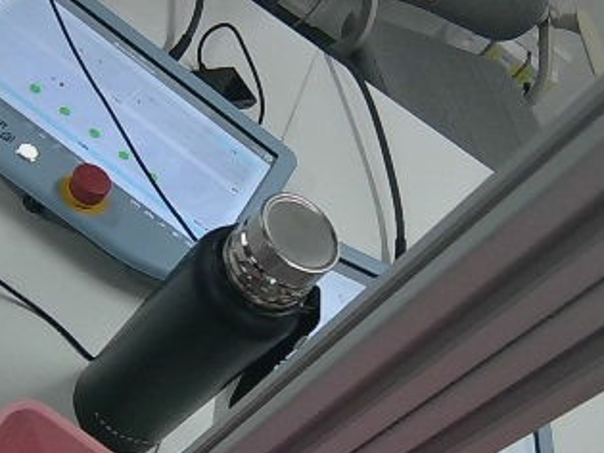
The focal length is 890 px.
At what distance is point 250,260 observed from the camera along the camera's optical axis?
45.6cm

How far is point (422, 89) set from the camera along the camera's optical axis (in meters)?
1.899

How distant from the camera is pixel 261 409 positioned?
1.002 feet

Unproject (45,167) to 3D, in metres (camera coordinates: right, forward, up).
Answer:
(-0.189, 0.651, 0.043)

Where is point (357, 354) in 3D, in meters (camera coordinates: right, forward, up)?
(0.017, 0.267, -0.038)

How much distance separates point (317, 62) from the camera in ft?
3.366

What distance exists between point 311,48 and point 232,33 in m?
0.112

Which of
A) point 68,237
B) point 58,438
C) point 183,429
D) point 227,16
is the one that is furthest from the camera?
point 227,16

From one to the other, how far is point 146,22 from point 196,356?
1.632 feet

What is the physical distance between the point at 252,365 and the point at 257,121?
420 millimetres

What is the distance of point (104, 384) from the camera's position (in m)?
0.548

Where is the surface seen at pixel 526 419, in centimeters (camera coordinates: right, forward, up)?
(6.7, 27.0, -5.8)

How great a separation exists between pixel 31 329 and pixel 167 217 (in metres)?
0.145

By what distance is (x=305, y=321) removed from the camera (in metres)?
0.489

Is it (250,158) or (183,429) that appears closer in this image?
(183,429)

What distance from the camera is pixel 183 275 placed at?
48.5cm

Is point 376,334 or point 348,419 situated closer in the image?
point 376,334

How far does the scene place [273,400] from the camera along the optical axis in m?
0.302

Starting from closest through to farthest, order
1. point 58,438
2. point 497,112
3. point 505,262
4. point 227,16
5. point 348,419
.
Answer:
1. point 505,262
2. point 348,419
3. point 58,438
4. point 227,16
5. point 497,112

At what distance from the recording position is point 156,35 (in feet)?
2.914

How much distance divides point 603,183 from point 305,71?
2.645 feet

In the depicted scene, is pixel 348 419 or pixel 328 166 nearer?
pixel 348 419

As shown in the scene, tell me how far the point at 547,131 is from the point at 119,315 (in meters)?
0.469
